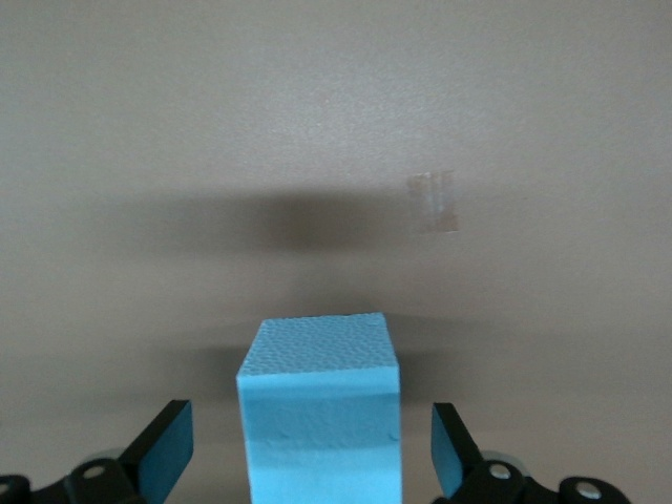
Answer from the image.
Is the blue block at (x=320, y=415) at a distance of less than 40 mm from the tips of the gripper fingers? (Y/N)
=> Y
